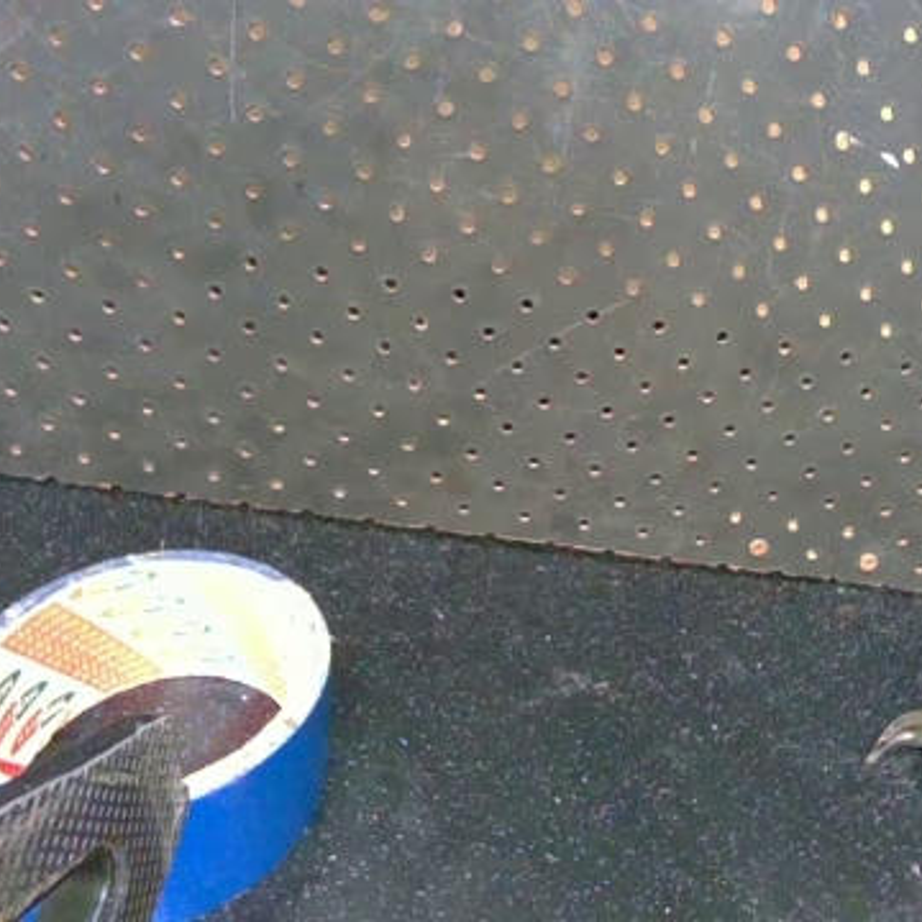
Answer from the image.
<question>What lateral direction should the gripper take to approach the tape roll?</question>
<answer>left</answer>
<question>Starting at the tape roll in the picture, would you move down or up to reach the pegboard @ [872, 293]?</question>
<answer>up</answer>
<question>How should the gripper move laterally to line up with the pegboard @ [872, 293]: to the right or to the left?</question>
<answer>right</answer>
